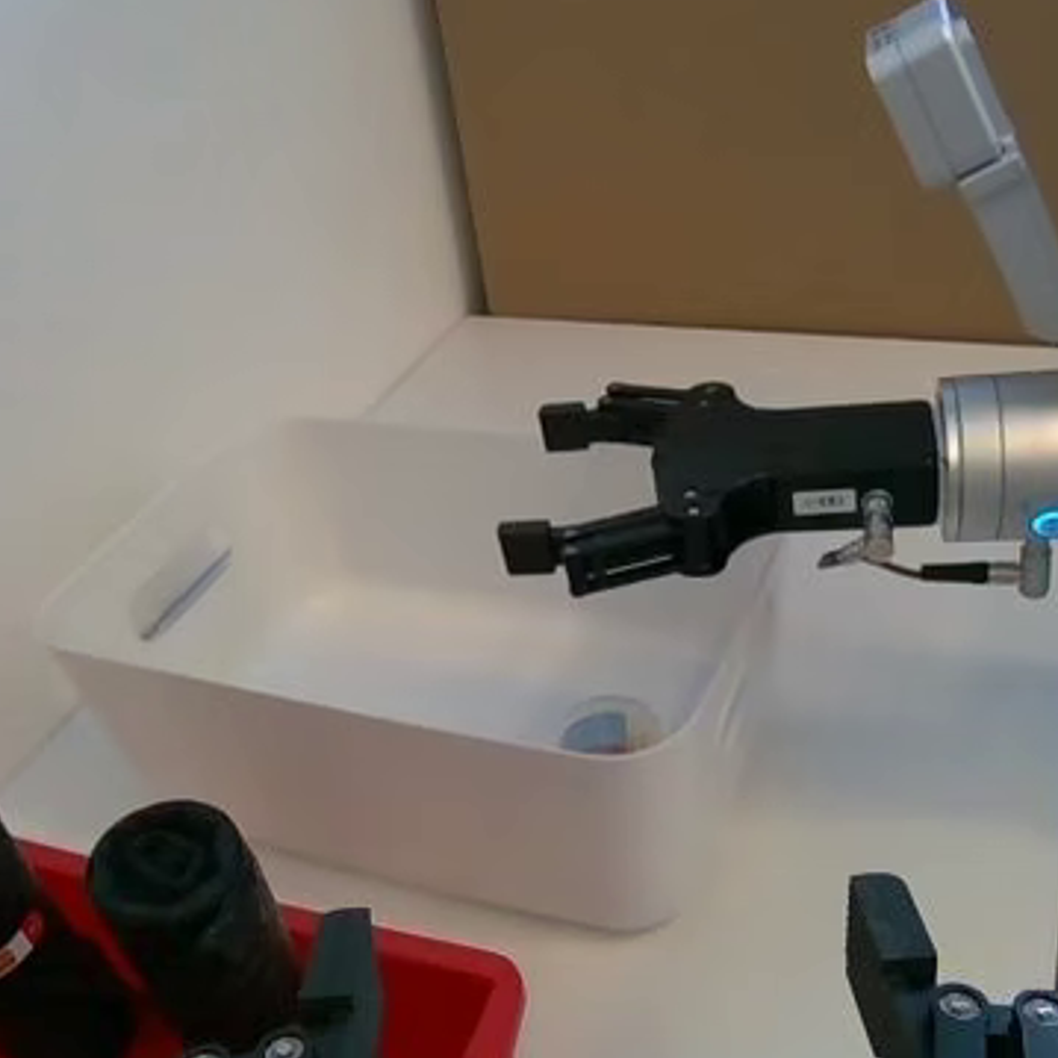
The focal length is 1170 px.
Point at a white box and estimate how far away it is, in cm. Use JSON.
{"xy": [307, 646], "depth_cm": 64.0}
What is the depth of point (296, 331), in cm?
76.6
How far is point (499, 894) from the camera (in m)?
0.471
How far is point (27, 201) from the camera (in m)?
0.556
